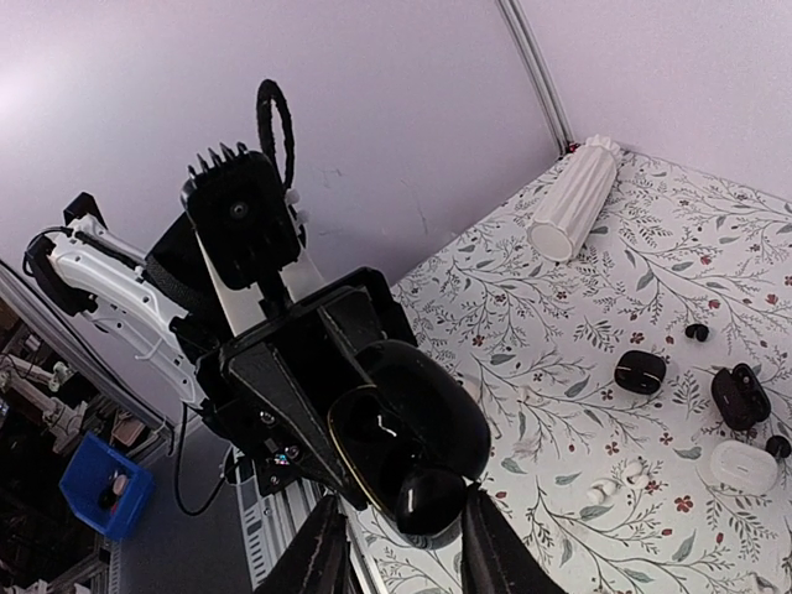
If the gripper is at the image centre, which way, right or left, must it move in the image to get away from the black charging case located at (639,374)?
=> Left
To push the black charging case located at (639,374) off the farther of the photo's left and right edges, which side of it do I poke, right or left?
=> Right
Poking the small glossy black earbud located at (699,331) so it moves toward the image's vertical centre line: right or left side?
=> Right
